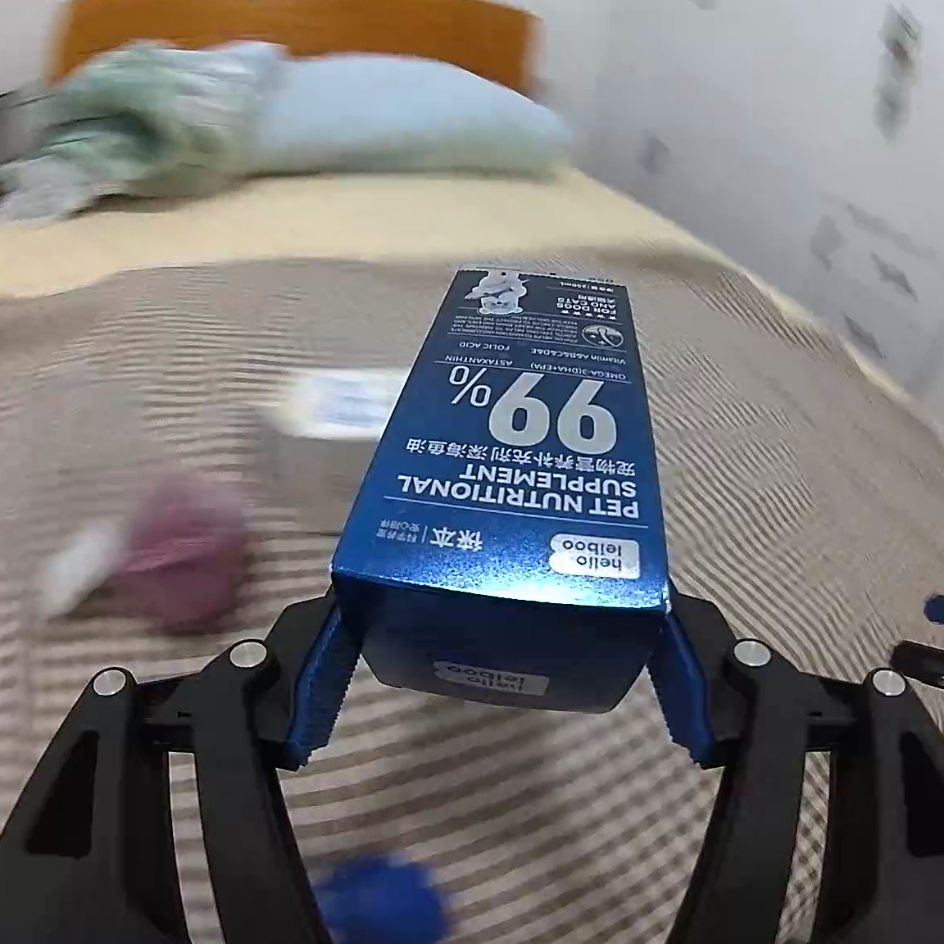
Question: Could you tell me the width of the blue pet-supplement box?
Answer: About 0.06 m

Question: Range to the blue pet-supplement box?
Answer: About 0.09 m

